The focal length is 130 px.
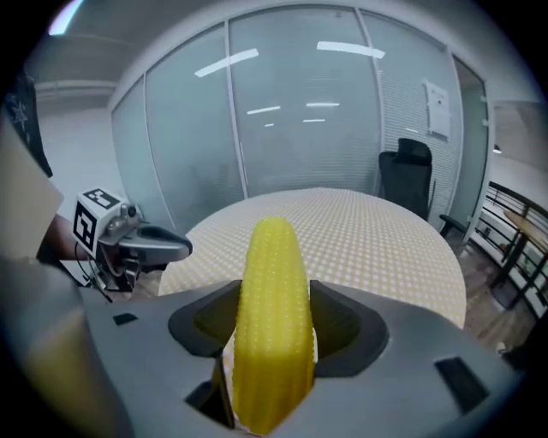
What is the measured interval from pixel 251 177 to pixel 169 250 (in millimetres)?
944

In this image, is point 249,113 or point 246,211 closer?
point 246,211

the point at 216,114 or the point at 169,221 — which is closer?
the point at 216,114

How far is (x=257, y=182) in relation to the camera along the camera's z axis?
3.370 ft

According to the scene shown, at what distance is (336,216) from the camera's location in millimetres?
476

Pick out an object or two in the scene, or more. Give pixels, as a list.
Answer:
- black office chair (402, 175)
- yellow cob (272, 325)

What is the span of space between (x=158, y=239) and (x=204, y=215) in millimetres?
1233

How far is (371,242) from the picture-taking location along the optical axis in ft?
1.036

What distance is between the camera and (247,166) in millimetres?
979

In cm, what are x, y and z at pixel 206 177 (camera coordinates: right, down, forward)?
(-62.0, -36.7, 106.9)

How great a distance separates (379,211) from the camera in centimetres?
47.0

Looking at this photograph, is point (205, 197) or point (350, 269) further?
point (205, 197)

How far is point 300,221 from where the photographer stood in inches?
18.94

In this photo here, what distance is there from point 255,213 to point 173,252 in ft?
1.505

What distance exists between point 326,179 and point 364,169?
307 millimetres

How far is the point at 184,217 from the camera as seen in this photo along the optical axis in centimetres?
133.2

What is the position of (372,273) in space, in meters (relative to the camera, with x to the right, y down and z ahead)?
(0.212, 0.121, 0.229)

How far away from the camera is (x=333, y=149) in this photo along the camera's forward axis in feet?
2.684
